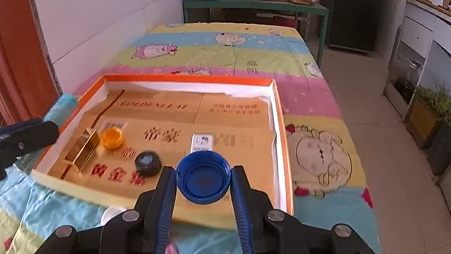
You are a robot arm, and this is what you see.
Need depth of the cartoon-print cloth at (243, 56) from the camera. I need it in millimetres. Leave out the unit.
501
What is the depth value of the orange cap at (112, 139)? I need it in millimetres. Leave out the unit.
276
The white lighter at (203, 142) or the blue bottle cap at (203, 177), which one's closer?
blue bottle cap
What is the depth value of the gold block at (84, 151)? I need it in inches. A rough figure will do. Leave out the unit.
10
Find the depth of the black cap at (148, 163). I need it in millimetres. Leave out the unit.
242
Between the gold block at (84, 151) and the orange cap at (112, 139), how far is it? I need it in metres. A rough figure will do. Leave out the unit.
0.04
